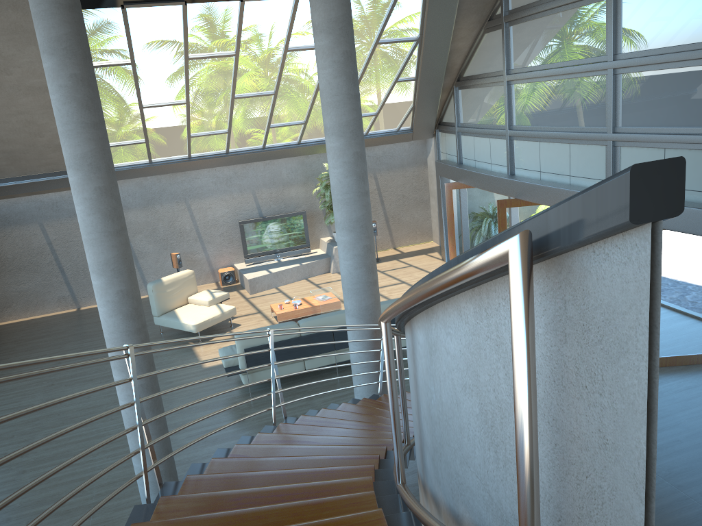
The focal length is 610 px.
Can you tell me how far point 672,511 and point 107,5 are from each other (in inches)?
328

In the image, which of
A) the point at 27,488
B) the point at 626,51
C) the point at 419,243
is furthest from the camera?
the point at 419,243

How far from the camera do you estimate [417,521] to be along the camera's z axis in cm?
207

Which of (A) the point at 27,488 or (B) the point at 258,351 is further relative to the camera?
(B) the point at 258,351

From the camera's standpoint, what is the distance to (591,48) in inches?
310

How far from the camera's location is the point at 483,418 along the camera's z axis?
1.58 meters

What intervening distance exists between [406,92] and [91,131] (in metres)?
7.99

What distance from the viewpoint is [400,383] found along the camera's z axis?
355 centimetres

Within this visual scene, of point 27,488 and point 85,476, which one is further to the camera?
point 85,476

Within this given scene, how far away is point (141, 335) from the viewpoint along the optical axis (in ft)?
18.3

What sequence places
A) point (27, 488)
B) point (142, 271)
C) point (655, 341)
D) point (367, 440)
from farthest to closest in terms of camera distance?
point (142, 271) > point (367, 440) > point (27, 488) > point (655, 341)

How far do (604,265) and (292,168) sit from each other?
13.6 metres

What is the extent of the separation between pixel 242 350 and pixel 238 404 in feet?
13.3

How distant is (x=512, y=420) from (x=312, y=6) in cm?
497

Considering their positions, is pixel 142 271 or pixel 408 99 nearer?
pixel 408 99

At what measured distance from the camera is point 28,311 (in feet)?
42.9

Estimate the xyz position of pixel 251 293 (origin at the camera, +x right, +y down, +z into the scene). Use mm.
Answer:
(-2116, 652, 12985)

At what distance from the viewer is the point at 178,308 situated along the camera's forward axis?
11.2 meters

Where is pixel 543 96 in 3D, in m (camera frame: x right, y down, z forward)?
(2.87, -2.47, 9.04)

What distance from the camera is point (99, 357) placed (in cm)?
1040

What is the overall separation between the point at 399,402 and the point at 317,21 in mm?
3661

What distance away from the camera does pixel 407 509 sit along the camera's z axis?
232 cm

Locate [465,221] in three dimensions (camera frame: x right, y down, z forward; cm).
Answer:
(233, -84, 1234)
